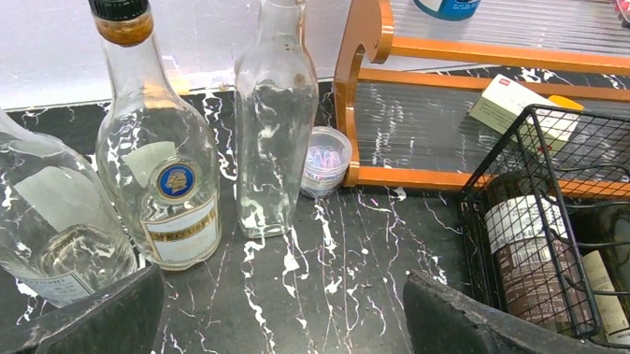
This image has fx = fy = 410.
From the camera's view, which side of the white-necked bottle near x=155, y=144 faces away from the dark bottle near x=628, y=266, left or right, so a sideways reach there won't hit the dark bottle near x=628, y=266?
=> left
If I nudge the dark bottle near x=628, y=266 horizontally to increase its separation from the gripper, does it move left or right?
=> right
